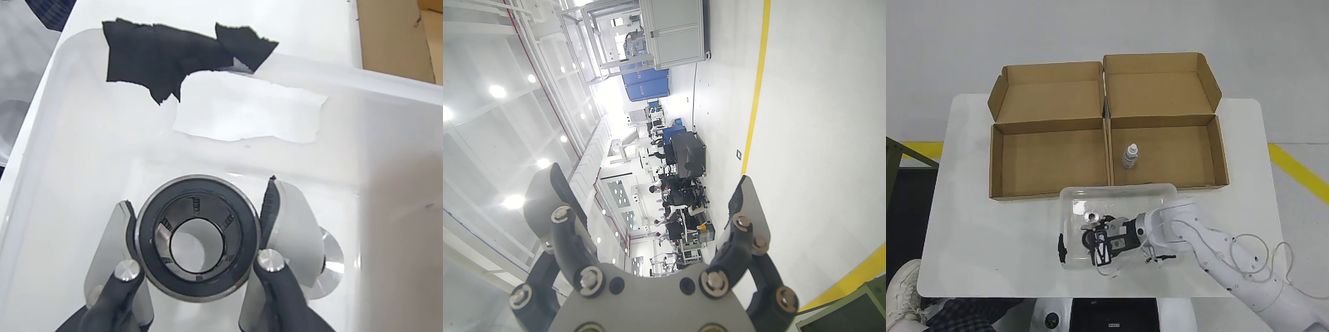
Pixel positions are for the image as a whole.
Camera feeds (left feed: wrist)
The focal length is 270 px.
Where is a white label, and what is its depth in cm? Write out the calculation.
Pixel: (246, 110)
Edge pixels: (182, 98), (317, 128)
Size in pixels = sqrt((317 - 182)^2 + (128 - 98)^2) = 138 px
Physical size: about 7.1 cm
Distance = focal length * physical size / size in pixels = 270 * 7.1 / 138 = 13.9 cm
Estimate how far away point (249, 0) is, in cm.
23.7
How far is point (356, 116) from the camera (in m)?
0.123
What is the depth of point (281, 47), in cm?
22.5
